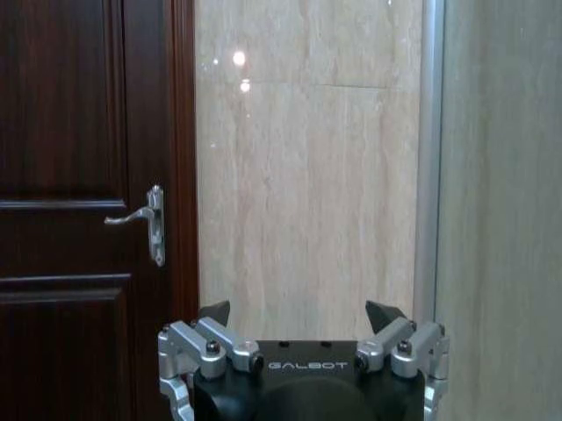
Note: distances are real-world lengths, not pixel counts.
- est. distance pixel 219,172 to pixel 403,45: 0.48 meters
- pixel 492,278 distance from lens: 0.71 meters
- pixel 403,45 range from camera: 0.66 meters
